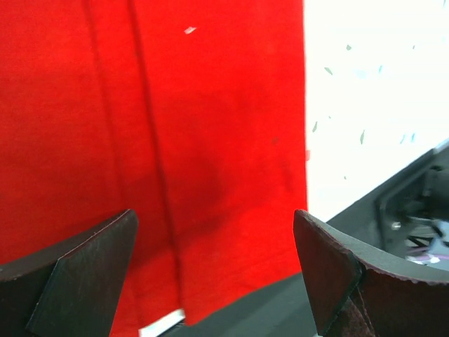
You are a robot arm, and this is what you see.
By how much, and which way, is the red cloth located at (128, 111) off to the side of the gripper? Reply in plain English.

The horizontal offset in the image from the tool tip to the red cloth is 4.7 cm to the left.

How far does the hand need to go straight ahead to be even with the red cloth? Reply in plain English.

Measured along the approach axis, the fingertips are short of the red cloth by 4.4 cm.

